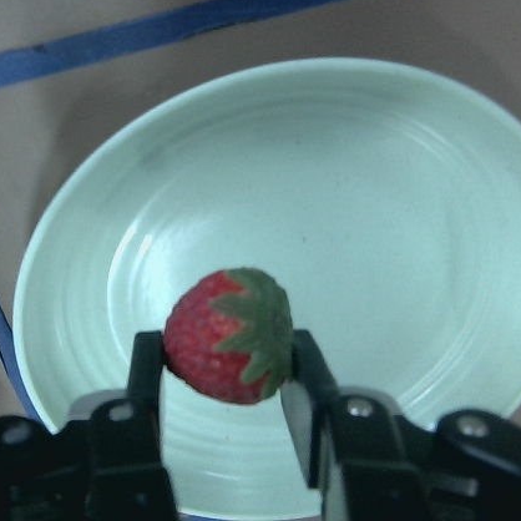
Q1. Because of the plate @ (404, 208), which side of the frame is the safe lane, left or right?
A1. left

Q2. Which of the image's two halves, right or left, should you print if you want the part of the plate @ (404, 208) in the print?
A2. right

